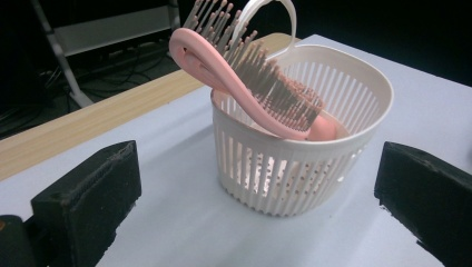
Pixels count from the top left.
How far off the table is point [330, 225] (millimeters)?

It's 0 mm up.

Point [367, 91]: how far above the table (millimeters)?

Its height is 82 mm.

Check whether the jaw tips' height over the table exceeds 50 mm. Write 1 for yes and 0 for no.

1.

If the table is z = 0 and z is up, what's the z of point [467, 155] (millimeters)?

Its height is 0 mm.

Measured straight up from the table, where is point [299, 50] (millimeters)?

It's 96 mm up.

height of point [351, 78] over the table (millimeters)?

Its height is 81 mm.

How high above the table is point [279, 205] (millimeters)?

It's 24 mm up.

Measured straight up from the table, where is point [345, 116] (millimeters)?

Its height is 44 mm.

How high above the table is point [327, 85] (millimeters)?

It's 62 mm up.

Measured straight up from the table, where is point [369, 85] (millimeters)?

It's 87 mm up.

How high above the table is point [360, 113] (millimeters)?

It's 61 mm up.

